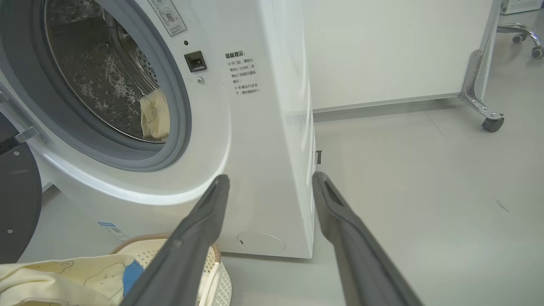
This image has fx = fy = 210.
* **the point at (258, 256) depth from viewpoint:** 53.4 cm.
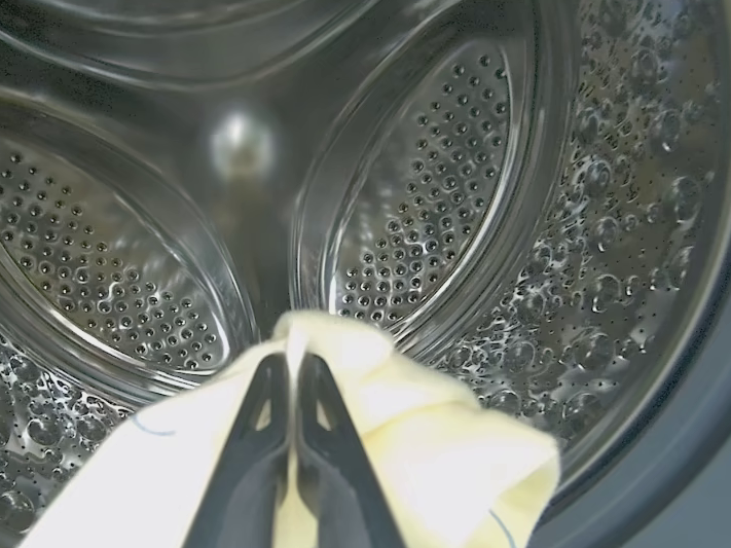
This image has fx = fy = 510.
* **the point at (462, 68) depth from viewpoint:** 40.0 cm.
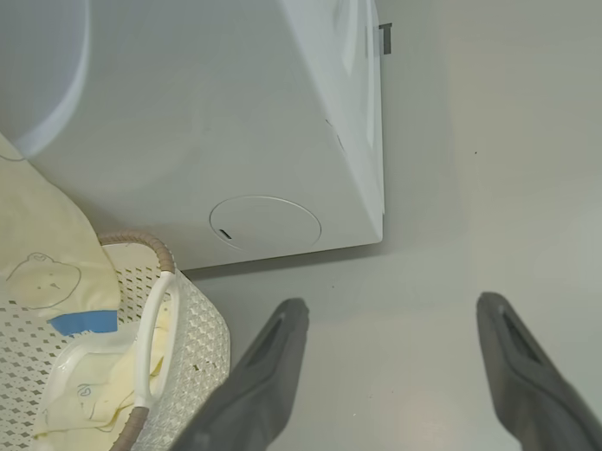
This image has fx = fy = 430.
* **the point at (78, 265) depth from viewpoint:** 47.0 cm.
